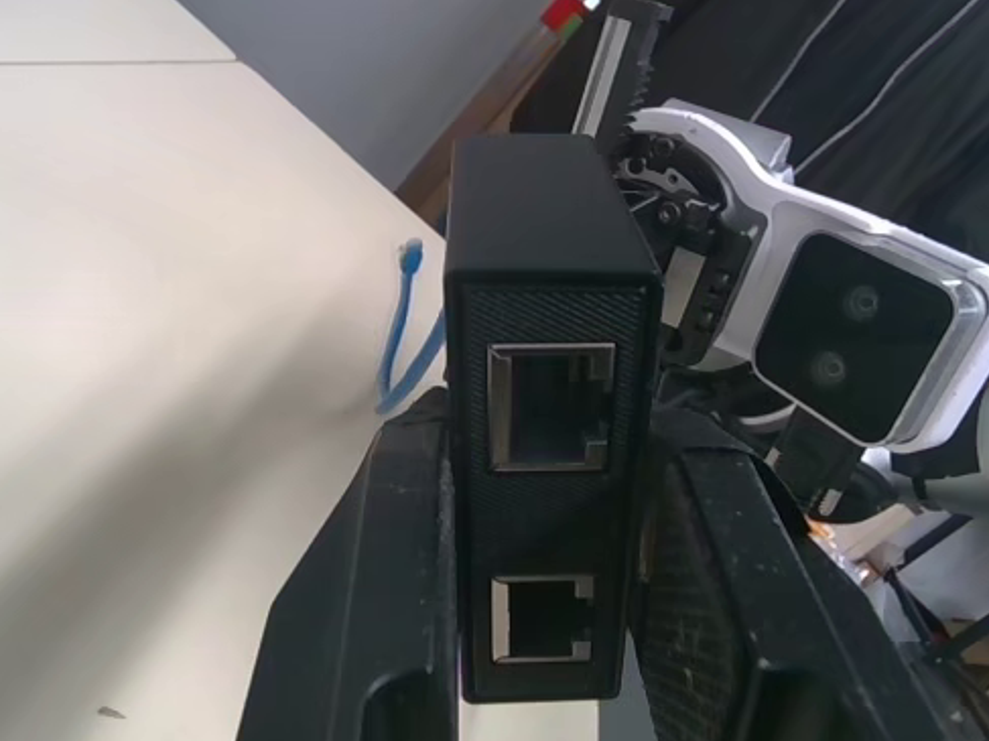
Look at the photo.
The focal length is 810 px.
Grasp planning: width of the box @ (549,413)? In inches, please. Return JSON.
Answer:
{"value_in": 0.8}
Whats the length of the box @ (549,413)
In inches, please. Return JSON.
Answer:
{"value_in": 2.7}
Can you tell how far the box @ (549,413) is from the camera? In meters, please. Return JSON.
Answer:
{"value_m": 0.080}
